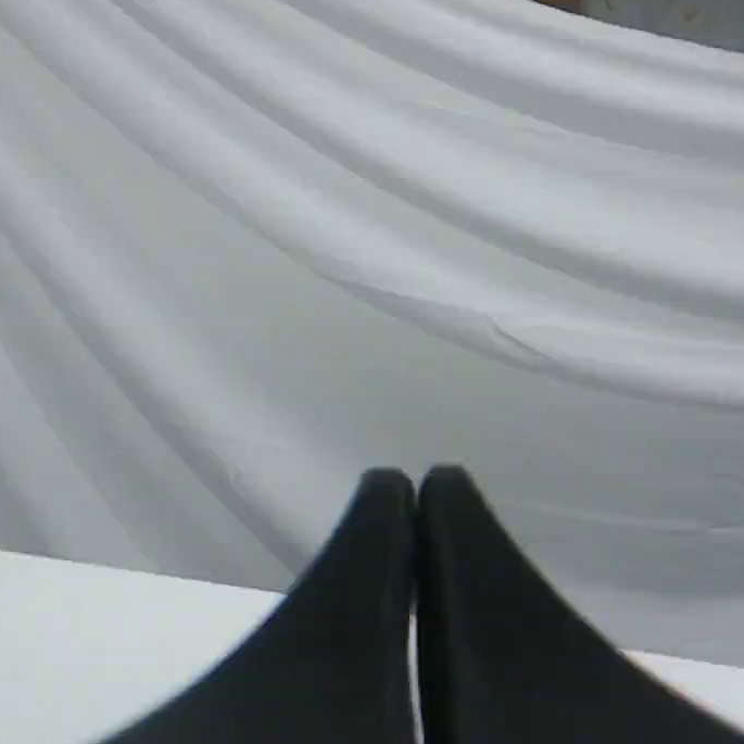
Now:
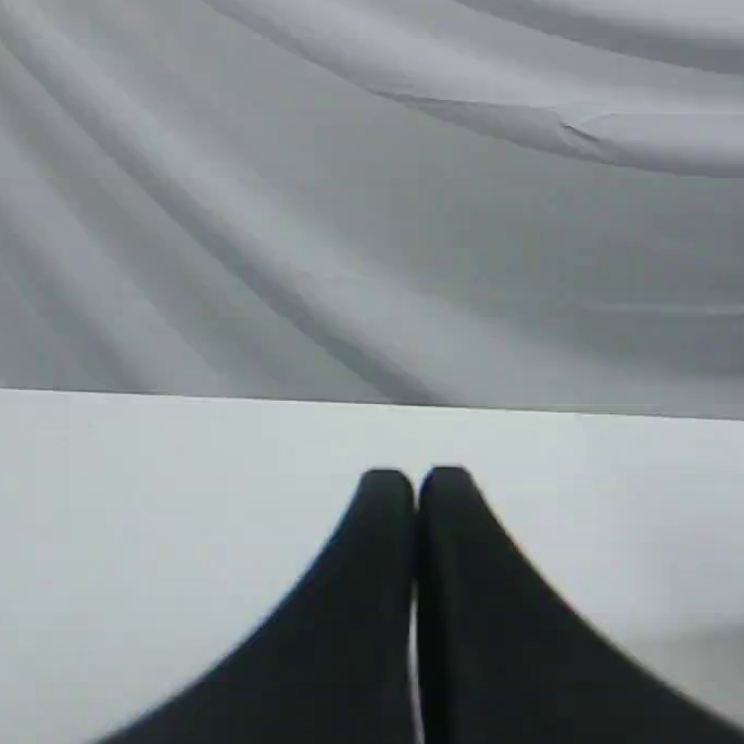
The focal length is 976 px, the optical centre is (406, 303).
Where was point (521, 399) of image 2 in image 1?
hidden
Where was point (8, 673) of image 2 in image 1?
out of view
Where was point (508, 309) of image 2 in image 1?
hidden
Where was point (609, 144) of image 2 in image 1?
[538, 353]
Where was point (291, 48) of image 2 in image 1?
[247, 226]
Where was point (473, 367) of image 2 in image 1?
hidden
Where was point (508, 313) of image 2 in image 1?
hidden
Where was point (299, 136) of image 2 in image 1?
[242, 308]
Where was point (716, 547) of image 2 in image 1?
out of view
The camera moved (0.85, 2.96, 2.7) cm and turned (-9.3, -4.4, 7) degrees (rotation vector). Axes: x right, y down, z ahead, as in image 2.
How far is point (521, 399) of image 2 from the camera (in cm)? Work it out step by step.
In image 1: hidden, so can't triangulate
Estimated depth ≈ 128.2 cm
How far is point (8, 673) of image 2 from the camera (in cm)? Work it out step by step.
In image 1: out of view, so can't triangulate
Estimated depth ≈ 44.9 cm
